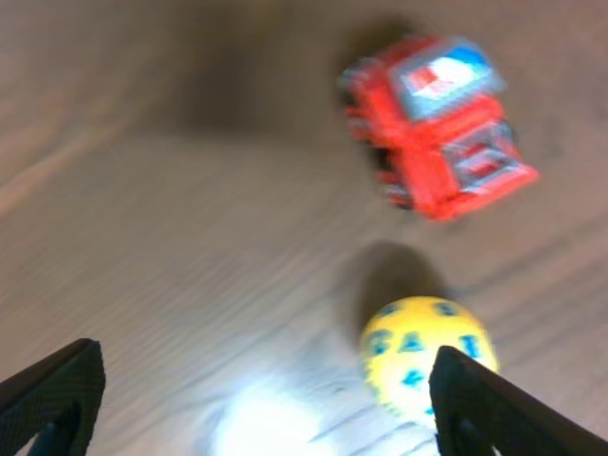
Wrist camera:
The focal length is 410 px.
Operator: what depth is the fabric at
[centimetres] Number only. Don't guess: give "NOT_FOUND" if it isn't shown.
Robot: NOT_FOUND
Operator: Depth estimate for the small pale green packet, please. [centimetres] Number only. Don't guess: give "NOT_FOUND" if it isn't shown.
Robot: NOT_FOUND
